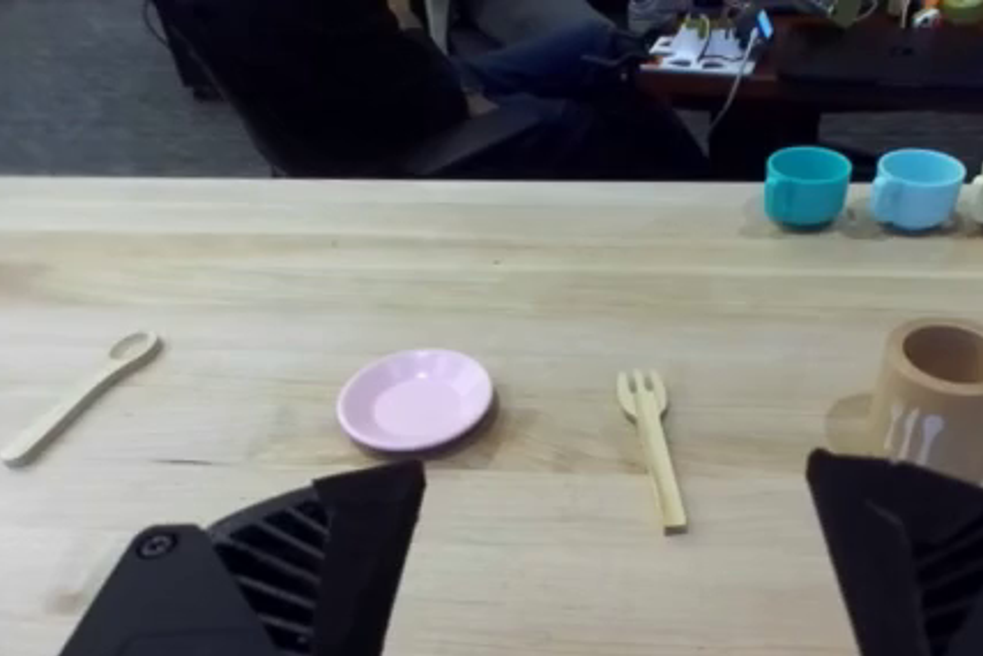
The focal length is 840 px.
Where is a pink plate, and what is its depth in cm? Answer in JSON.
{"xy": [415, 401], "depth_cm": 44.0}
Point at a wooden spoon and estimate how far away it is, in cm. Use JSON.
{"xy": [77, 394], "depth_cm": 45.0}
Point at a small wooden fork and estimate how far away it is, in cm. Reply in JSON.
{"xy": [657, 445], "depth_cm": 41.0}
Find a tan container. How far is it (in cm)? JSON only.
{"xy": [947, 394], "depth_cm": 35.6}
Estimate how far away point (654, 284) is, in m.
0.530
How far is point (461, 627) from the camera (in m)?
0.338
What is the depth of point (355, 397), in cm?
43.8
